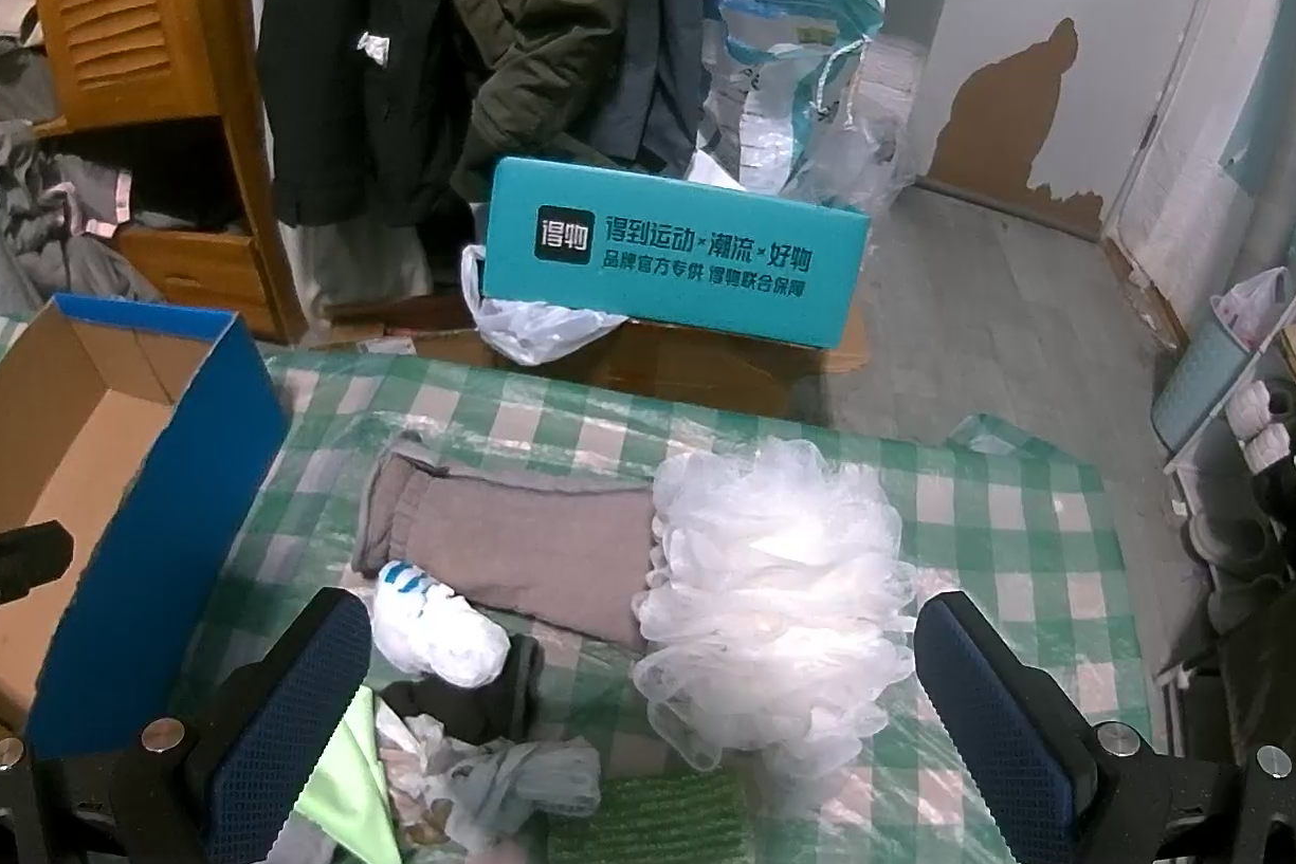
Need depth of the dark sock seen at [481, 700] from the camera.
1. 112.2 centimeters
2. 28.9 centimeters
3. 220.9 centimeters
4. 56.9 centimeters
2.
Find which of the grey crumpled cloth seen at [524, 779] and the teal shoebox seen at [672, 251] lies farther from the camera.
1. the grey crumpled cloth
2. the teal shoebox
2.
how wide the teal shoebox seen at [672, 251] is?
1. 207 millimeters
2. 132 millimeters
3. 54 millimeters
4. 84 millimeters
2.
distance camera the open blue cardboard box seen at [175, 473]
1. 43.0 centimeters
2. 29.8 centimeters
2.
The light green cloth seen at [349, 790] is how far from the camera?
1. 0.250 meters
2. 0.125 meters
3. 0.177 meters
1.
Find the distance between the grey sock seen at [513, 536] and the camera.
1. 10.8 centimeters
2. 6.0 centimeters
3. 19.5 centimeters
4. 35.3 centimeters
4.
